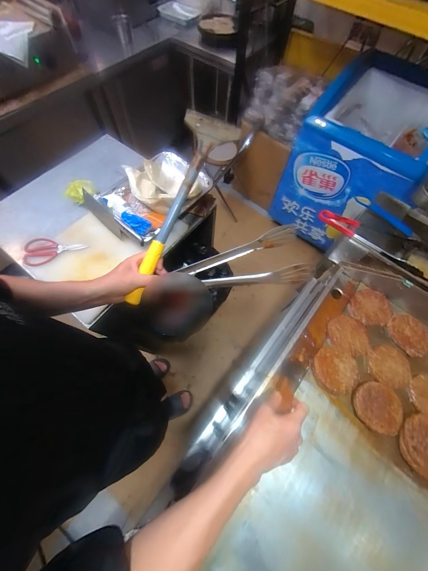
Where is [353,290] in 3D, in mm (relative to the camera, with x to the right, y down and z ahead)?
(377, 14, 580)

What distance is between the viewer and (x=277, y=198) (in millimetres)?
1469

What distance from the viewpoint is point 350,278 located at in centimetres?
58.8

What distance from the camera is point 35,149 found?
1.071 meters

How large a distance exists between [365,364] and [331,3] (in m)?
1.277

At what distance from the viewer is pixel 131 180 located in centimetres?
69.4

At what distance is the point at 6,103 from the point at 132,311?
0.965m

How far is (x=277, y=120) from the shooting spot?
121.8 cm

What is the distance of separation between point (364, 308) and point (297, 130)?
1095 mm

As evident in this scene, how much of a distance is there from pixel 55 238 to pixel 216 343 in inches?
40.38

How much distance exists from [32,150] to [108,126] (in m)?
0.402

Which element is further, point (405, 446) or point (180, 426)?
point (180, 426)

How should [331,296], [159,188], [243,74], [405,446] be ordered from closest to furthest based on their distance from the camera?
[405,446] < [331,296] < [159,188] < [243,74]

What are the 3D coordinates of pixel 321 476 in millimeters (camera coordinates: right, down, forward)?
(208, 370, 418)

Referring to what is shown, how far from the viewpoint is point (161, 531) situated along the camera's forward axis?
0.273 meters

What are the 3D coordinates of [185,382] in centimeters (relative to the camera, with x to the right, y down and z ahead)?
(-16.6, 57.1, 126.9)

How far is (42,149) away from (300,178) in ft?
4.494

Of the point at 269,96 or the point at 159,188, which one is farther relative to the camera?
the point at 269,96

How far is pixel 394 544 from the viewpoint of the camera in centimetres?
38.1

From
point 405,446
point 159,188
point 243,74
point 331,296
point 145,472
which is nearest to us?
point 405,446

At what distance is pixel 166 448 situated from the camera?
44.73 inches

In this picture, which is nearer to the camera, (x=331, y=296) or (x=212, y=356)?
(x=331, y=296)

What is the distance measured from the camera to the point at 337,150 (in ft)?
3.366
